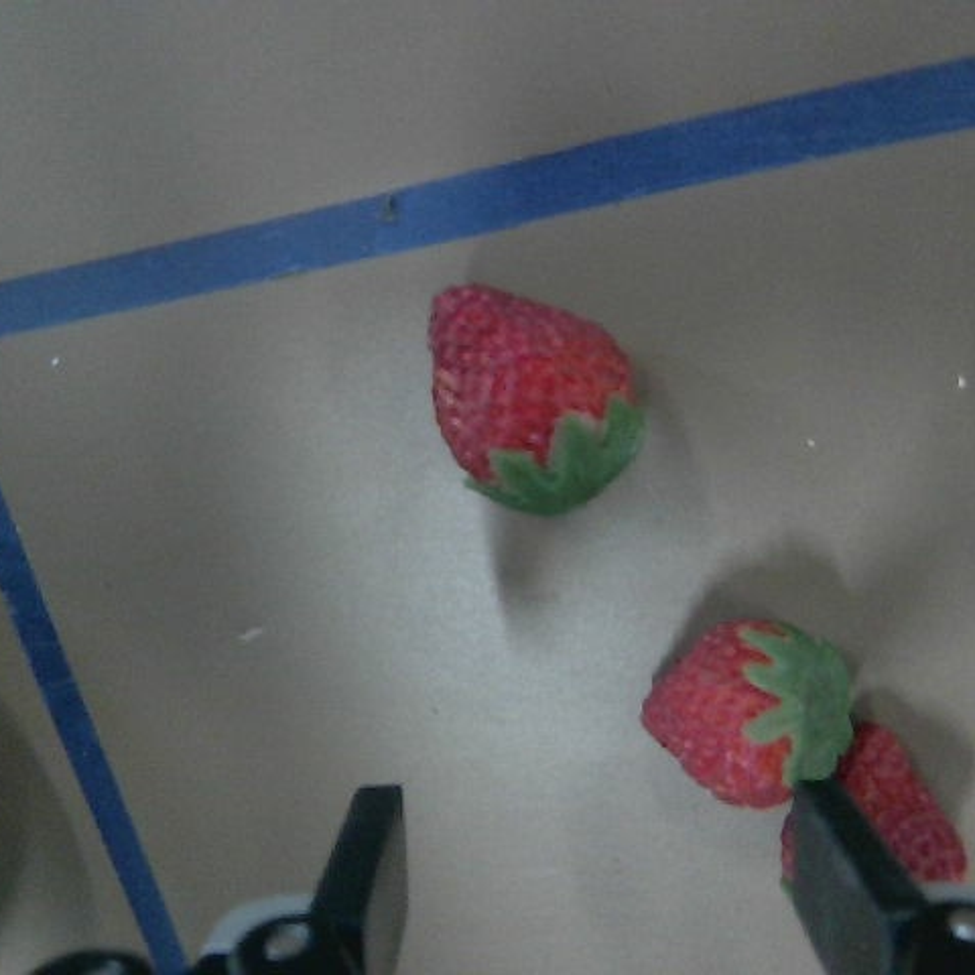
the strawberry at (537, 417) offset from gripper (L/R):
Left by 1 cm.
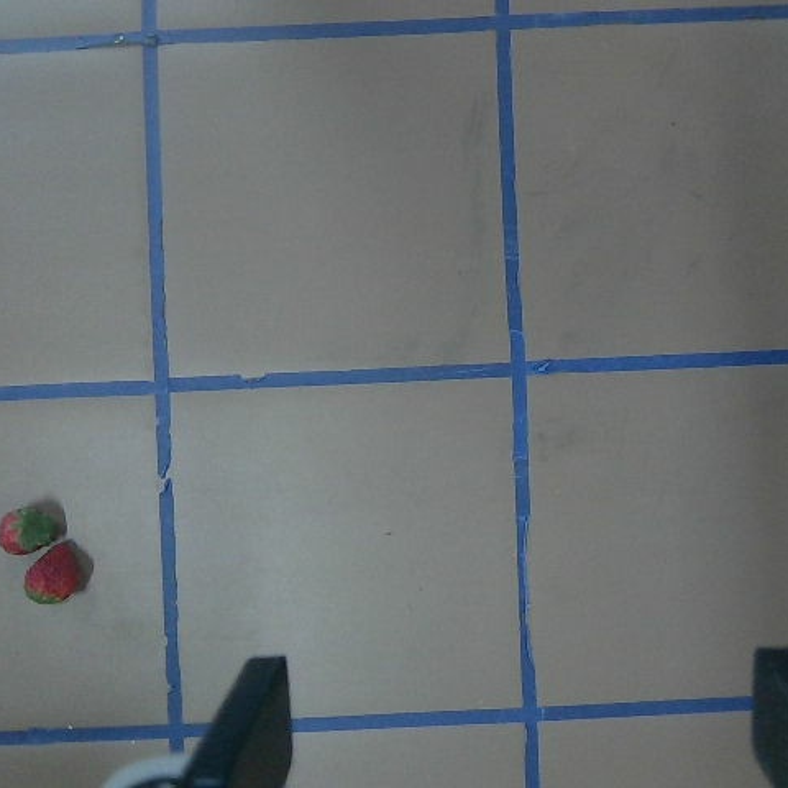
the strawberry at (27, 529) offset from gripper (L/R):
Left by 30 cm.
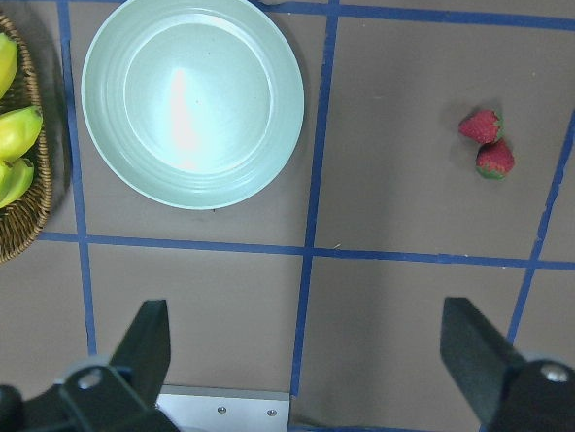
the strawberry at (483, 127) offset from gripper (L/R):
Right by 17 cm.
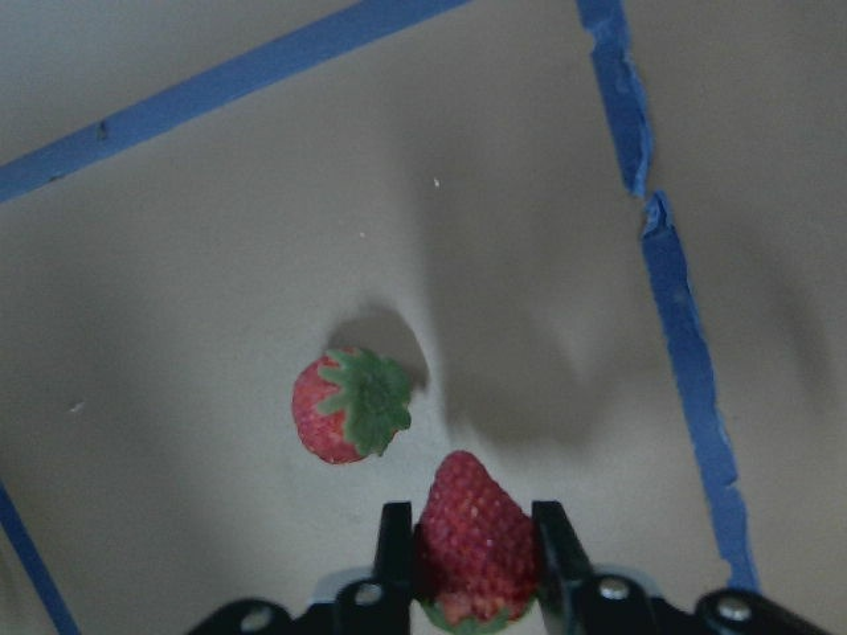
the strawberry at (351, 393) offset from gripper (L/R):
Left by 3 cm.
